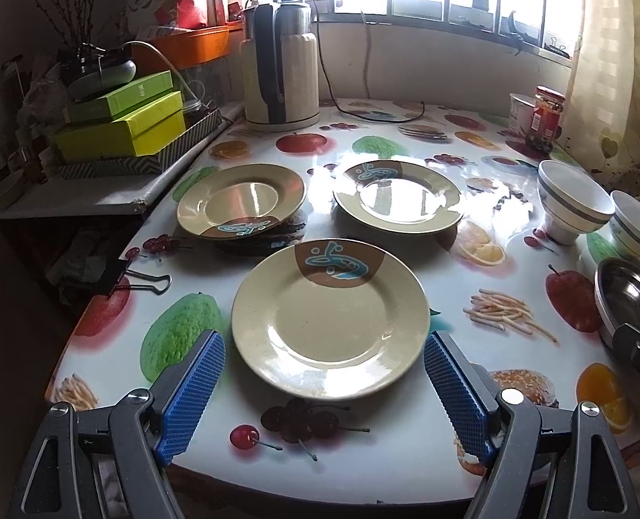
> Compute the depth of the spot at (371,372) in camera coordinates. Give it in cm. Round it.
The spot at (371,372) sits about 19 centimeters away.
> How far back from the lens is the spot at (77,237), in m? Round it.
Maybe 0.66 meters.
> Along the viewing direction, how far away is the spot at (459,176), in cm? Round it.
Somewhere near 39 centimeters.
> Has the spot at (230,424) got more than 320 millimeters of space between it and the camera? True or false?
False
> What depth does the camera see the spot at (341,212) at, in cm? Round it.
Roughly 33 centimeters.
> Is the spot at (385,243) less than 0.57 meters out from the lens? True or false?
True
